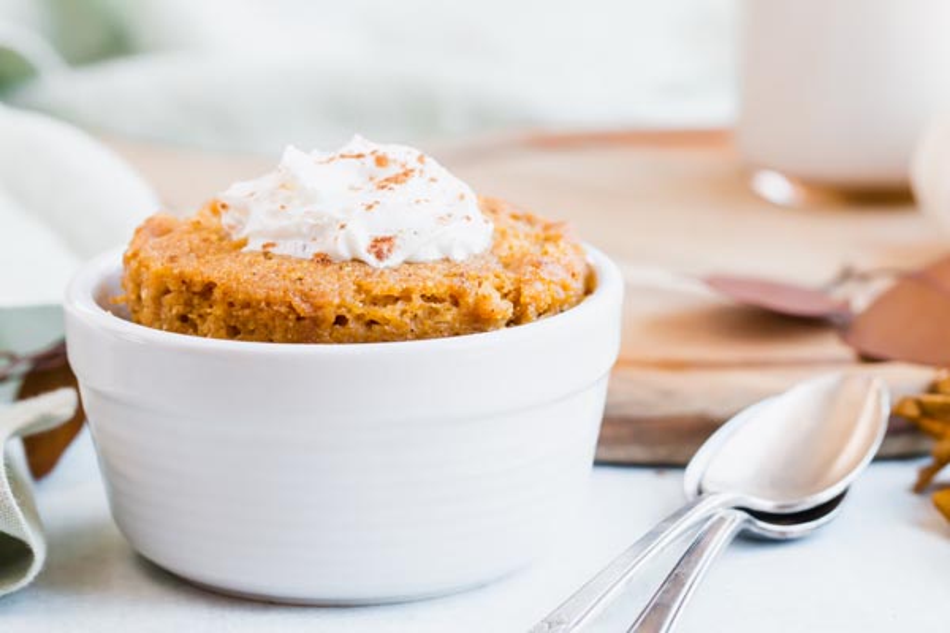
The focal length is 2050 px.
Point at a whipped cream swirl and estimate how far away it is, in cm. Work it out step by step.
Position in the image: (357, 206)
Opposite edges: (217, 197), (490, 222)
Size in pixels = √((490 - 217)² + (222 - 197)²) = 274 px
Real size ≈ 4.6 cm
Depth = focal length × real size / size in pixels = 2050 × 4.6 / 274 = 34.4 cm
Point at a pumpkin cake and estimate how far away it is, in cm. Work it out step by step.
Position in the image: (353, 288)
Opposite edges: (122, 285), (591, 279)
Size in pixels = √((591 - 122)² + (285 - 279)²) = 469 px
Real size ≈ 7.7 cm
Depth = focal length × real size / size in pixels = 2050 × 7.7 / 469 = 33.7 cm
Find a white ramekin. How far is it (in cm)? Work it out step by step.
Position in the image: (341, 448)
Opposite edges: (98, 448), (592, 448)
Size in pixels = 592 - 98 = 494 px
Real size ≈ 8.0 cm
Depth = focal length × real size / size in pixels = 2050 × 8.0 / 494 = 33.2 cm
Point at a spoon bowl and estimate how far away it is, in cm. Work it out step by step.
Position in the image: (805, 440)
Opposite edges: (686, 494), (889, 402)
Size in pixels = √((889 - 686)² + (494 - 402)²) = 223 px
Real size ≈ 4.2 cm
Depth = focal length × real size / size in pixels = 2050 × 4.2 / 223 = 38.6 cm
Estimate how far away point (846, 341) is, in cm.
45.0
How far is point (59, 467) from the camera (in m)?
0.400
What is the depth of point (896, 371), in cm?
42.7
